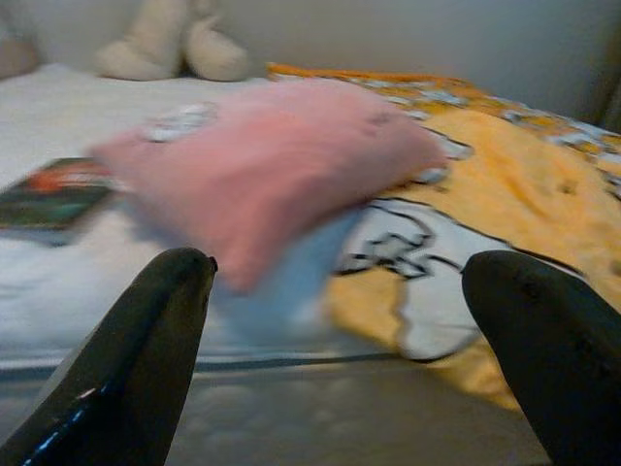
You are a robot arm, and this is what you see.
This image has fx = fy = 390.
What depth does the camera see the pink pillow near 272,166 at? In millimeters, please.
Its depth is about 337 millimeters.
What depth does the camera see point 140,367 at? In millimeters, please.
Its depth is about 61 millimeters.
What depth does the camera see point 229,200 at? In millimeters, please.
Its depth is about 320 millimeters.
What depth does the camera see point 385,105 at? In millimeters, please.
Its depth is about 474 millimeters.
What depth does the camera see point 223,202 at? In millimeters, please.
Its depth is about 319 millimeters.
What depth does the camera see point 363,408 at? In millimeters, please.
Its depth is about 424 millimeters.
